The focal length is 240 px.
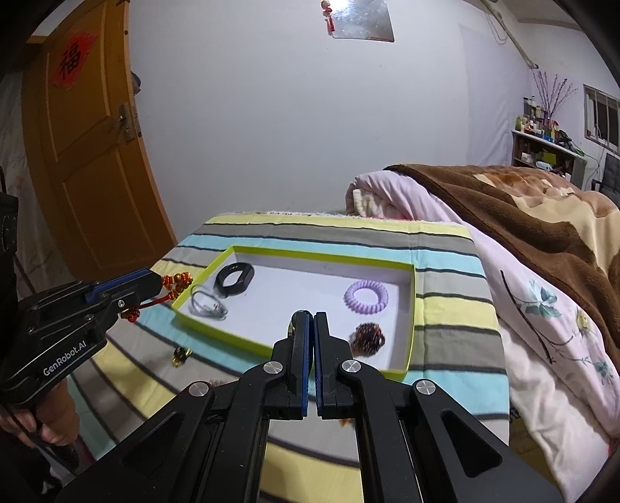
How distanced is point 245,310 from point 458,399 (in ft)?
0.87

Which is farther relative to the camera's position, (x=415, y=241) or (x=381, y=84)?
(x=381, y=84)

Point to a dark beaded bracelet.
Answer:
[366, 337]

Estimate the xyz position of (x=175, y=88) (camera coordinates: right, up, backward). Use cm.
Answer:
(-72.4, 93.9, -90.3)

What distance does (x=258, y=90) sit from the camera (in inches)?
40.01

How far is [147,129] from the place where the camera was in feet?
3.25

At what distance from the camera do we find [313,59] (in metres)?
0.95

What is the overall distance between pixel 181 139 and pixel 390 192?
1.16m

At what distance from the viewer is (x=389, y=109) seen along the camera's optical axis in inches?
45.89

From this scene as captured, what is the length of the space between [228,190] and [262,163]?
252 mm

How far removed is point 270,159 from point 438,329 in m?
1.26

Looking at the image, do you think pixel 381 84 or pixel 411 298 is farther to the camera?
pixel 381 84

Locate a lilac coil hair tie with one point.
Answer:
[366,296]

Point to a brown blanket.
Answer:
(523, 217)

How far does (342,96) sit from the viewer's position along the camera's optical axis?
1.10 m

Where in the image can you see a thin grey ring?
(207,304)

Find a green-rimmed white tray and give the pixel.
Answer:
(408, 310)

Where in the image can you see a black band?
[235, 279]

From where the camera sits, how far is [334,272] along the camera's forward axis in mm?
327

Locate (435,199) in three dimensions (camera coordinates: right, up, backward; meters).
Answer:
(0.329, 0.155, -0.538)

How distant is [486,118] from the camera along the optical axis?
1228 millimetres

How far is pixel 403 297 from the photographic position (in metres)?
0.28
